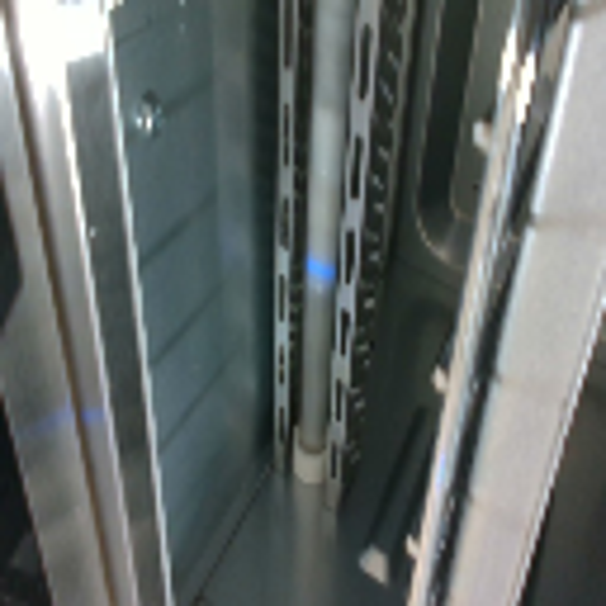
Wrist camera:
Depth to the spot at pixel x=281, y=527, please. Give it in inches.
roughly 8.8 inches
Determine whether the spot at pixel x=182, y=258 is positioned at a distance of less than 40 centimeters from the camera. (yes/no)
yes
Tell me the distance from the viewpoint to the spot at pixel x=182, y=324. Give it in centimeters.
roughly 16.5 centimeters
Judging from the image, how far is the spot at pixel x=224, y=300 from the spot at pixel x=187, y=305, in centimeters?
roughly 2.0 centimeters
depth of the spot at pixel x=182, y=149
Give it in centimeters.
roughly 14.8 centimeters
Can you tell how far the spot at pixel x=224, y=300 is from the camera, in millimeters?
roughly 183 millimeters
